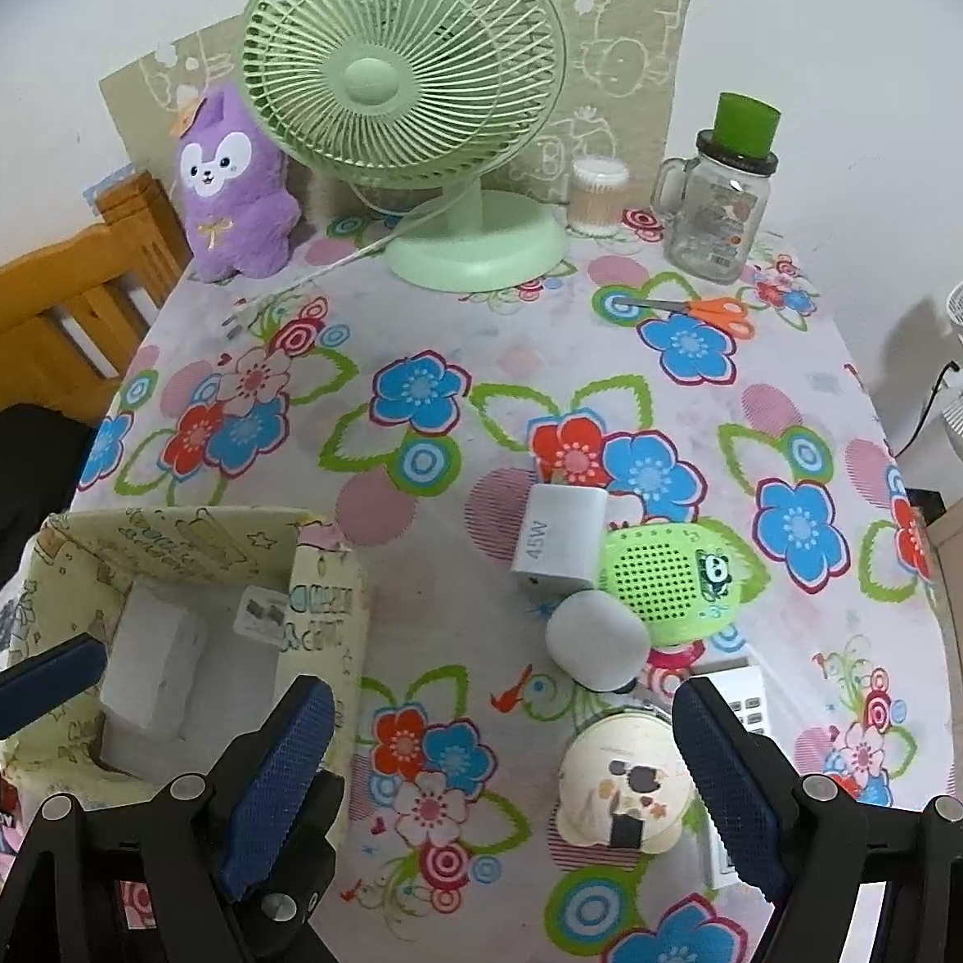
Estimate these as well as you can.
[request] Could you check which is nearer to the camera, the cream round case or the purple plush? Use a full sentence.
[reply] For the cream round case versus the purple plush, closer to the camera is the cream round case.
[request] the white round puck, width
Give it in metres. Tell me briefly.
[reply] Measured across, the white round puck comes to 0.056 meters.
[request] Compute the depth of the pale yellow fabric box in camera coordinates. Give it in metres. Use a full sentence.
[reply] The image puts the pale yellow fabric box at a depth of 0.211 meters.
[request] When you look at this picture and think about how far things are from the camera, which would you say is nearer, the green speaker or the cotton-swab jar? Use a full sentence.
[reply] Between the green speaker and the cotton-swab jar, the one more in the foreground is the green speaker.
